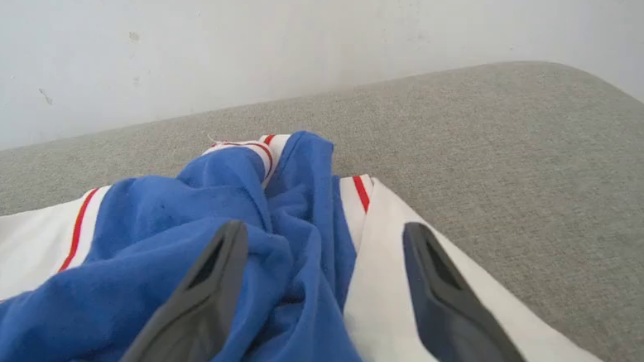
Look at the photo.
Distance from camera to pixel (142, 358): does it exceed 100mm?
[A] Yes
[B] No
[B] No

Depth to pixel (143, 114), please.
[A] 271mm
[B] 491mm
[B] 491mm

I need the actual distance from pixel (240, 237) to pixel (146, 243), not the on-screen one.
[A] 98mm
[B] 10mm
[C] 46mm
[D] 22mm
[A] 98mm

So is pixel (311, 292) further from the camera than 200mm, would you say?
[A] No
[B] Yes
[A] No

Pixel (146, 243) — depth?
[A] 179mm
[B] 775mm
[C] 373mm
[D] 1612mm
[A] 179mm

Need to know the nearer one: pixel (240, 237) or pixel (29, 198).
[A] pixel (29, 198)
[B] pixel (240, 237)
[B] pixel (240, 237)

